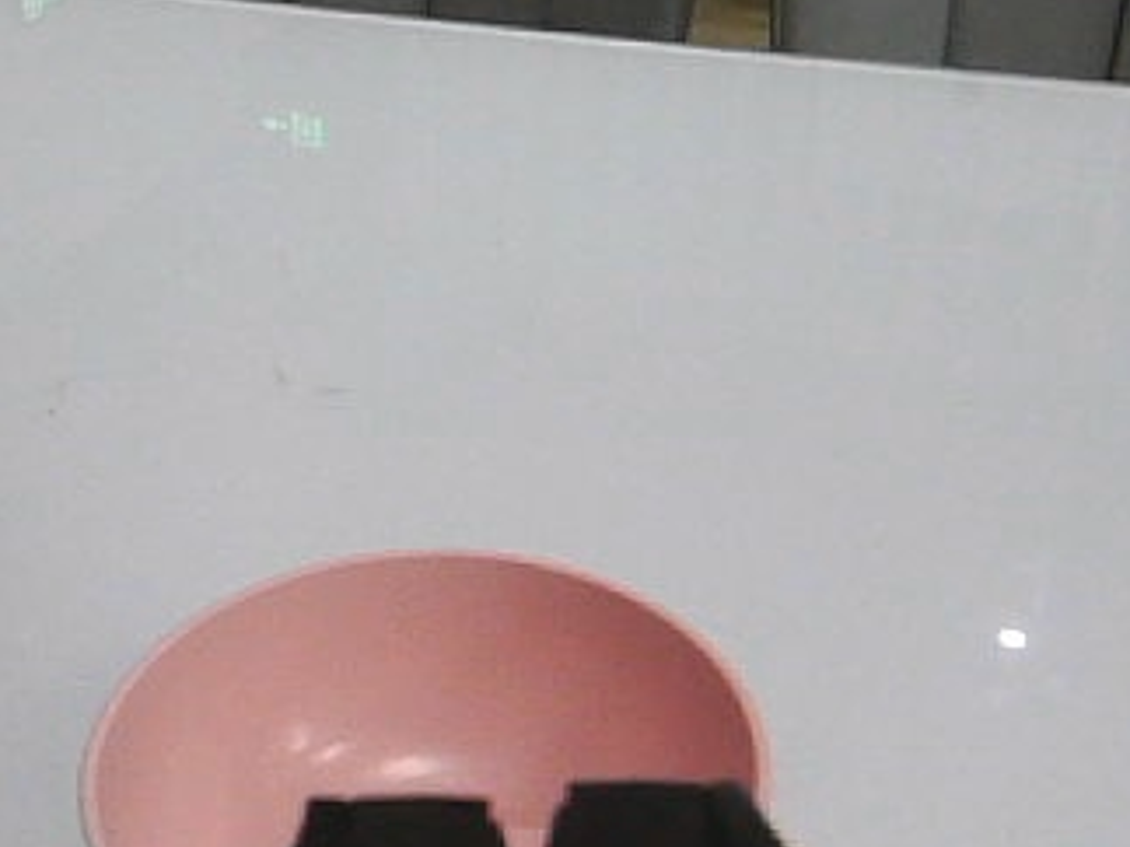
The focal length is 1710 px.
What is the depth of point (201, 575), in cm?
49.5
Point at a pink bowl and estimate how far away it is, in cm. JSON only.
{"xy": [400, 670], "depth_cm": 40.0}
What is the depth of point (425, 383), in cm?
59.0
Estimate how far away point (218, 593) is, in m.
0.487
